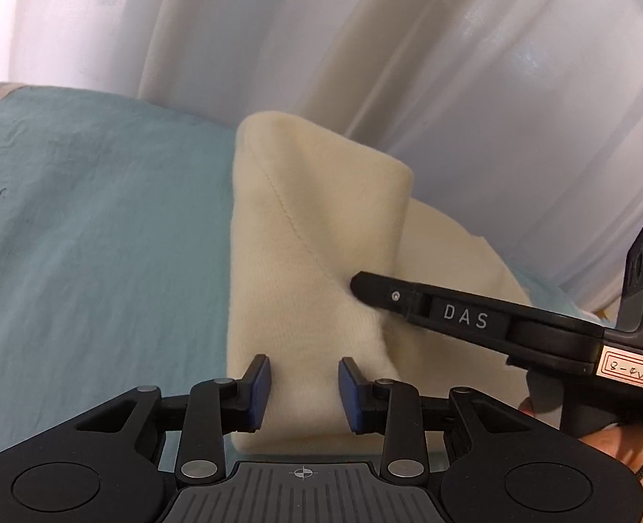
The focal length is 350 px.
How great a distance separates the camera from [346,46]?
0.30 m

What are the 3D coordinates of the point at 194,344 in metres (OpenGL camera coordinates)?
(-0.065, -0.042, -0.168)

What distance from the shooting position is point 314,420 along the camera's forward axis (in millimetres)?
137

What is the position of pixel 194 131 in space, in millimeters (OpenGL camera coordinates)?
(-125, 131, -316)

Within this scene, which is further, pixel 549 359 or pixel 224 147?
pixel 224 147

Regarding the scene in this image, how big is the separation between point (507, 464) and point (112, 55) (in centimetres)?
45.2

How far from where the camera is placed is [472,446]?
63mm

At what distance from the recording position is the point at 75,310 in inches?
5.65

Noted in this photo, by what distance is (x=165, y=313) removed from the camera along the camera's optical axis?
0.559ft

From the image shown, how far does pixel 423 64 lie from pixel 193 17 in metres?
0.26

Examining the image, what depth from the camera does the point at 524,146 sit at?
43.9cm

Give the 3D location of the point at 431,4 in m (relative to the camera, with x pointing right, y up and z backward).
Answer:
(0.117, 0.267, -0.276)

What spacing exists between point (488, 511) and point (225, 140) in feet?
1.16

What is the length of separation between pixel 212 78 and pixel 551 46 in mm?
433

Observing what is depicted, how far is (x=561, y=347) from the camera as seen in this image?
3.57 inches

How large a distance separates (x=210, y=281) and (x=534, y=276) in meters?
0.48

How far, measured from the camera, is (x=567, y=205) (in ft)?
1.67

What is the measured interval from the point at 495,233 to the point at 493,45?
32.2 cm

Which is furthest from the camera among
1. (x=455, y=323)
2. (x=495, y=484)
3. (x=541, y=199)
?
(x=541, y=199)

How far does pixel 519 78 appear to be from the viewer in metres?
0.36

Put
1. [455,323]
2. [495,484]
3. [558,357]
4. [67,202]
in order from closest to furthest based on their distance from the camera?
[495,484] < [558,357] < [455,323] < [67,202]

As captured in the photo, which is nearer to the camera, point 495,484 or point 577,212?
point 495,484
